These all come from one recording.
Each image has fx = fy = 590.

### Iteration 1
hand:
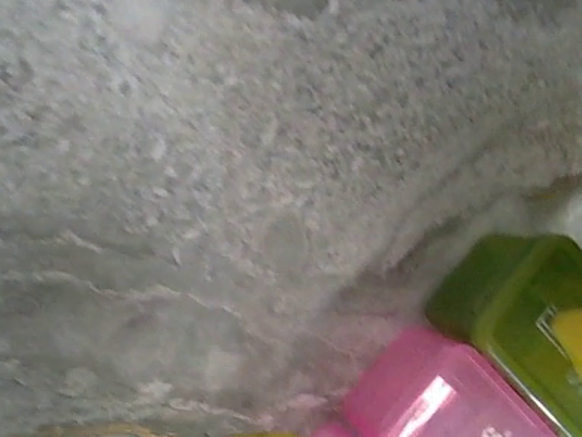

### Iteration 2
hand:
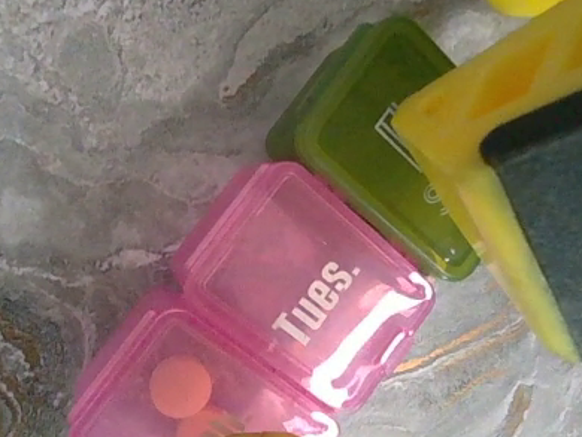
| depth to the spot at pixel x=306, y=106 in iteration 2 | 0.095 m |
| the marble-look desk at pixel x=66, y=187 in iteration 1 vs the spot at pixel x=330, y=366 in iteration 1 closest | the marble-look desk at pixel x=66, y=187 in iteration 1 |
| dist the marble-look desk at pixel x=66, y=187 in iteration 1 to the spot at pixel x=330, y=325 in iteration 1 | 0.063 m |
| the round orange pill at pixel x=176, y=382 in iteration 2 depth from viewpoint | 0.091 m |
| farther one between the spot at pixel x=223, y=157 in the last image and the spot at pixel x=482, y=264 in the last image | the spot at pixel x=482, y=264 in the last image |
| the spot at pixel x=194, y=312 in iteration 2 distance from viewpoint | 0.092 m |
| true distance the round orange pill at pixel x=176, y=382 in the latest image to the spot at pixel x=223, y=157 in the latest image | 0.043 m |
